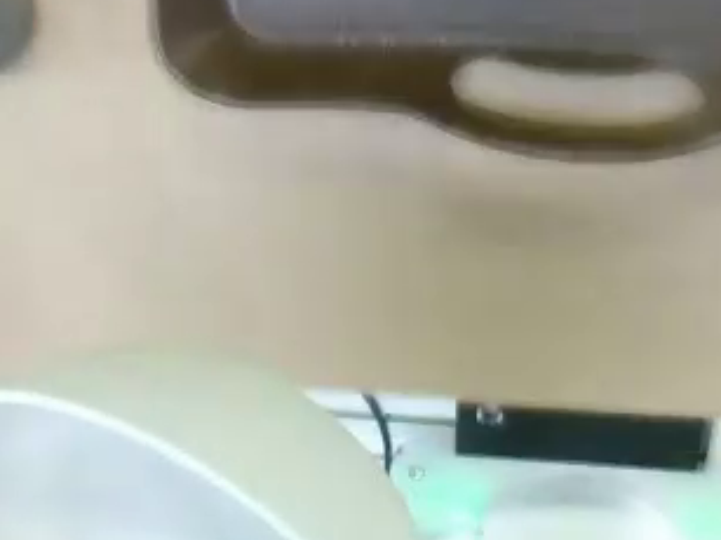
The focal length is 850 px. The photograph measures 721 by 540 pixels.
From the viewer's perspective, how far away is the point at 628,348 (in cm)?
32.2

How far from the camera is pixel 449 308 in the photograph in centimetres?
33.0

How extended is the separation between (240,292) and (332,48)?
10.7 centimetres

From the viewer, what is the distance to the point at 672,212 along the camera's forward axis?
0.299 meters

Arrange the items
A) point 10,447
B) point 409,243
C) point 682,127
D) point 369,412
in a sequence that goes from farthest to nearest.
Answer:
point 369,412 → point 409,243 → point 682,127 → point 10,447

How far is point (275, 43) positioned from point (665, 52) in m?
0.137

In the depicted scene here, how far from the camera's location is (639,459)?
0.484m

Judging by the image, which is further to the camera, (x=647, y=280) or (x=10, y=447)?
(x=647, y=280)

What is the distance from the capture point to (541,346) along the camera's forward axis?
32.9 cm

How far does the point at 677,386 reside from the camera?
0.323 meters

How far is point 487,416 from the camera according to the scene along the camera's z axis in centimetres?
49.0

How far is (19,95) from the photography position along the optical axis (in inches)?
12.99

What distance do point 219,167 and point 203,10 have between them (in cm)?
6.3

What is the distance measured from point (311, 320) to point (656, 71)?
164 mm

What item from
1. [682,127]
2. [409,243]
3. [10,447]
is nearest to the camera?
[10,447]

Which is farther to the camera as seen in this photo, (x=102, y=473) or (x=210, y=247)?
(x=210, y=247)

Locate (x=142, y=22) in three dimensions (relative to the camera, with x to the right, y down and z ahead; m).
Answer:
(-0.083, -0.096, 0.311)

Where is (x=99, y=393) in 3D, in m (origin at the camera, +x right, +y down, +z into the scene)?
(-0.037, 0.016, 0.115)

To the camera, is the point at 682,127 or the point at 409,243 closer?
the point at 682,127

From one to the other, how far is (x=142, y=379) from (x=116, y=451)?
0.155 ft

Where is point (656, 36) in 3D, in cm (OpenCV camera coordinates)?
(9.9, -8.3, 27.5)

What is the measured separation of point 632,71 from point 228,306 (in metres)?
0.183

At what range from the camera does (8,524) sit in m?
0.161
